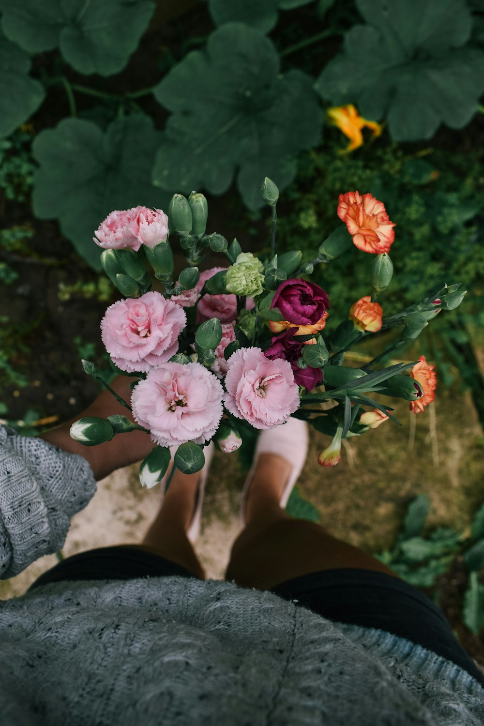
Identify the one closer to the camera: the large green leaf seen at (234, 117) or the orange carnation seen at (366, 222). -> orange carnation
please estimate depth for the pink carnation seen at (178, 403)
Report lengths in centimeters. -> 42.5
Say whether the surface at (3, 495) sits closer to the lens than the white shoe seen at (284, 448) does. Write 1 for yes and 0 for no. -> 1
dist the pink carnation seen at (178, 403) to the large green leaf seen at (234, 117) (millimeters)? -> 553
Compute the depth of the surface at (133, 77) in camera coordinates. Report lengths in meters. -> 1.006
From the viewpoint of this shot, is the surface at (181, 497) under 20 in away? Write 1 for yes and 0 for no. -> 0
